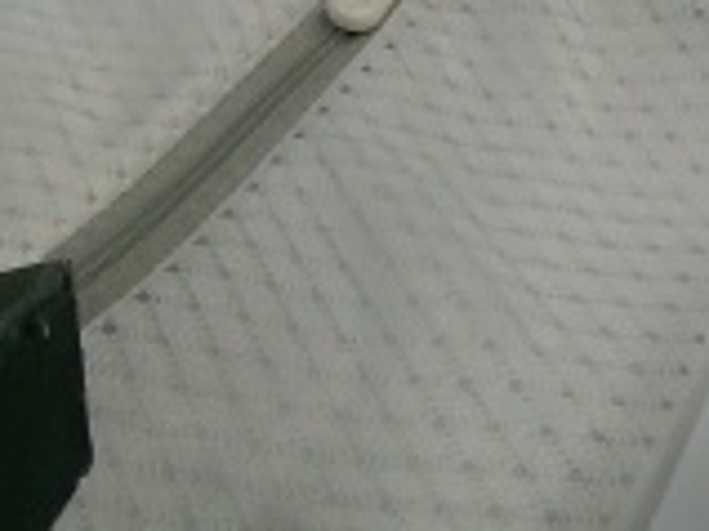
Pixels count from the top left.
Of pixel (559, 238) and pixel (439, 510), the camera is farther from pixel (559, 238).
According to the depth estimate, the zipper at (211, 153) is 16.8 cm from the camera.
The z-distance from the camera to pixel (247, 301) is 15.4 cm.
